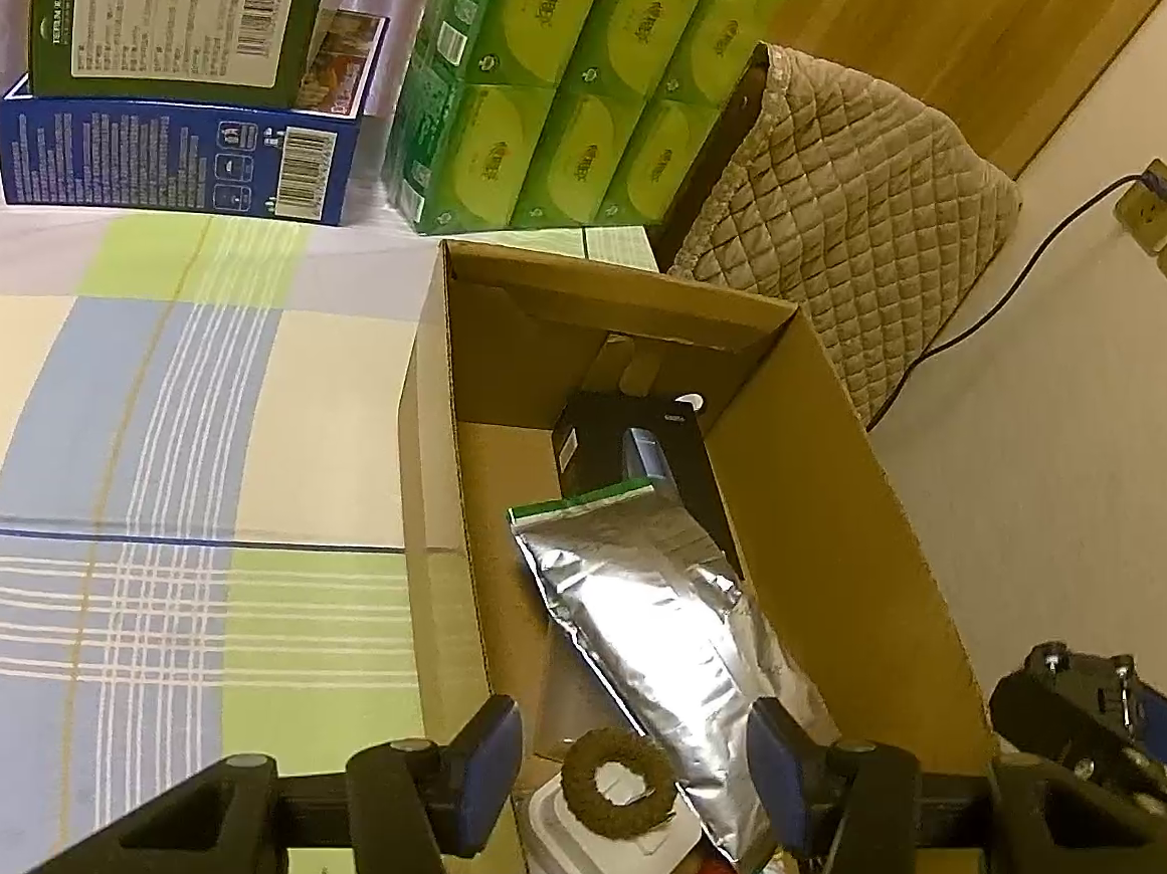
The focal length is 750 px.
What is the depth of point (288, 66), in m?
0.373
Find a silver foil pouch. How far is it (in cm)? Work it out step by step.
Position in the image: (626, 572)
Endpoints: (619, 703), (756, 606)
Apparent size = √((756 − 619)² + (703 − 606)²) = 168 px
Actual size ≈ 7.8 cm
Distance from the camera = focal length × actual size ÷ apparent size = 750 × 7.8 ÷ 168 = 34.8 cm
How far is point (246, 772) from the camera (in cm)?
8.6
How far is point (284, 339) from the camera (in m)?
0.421
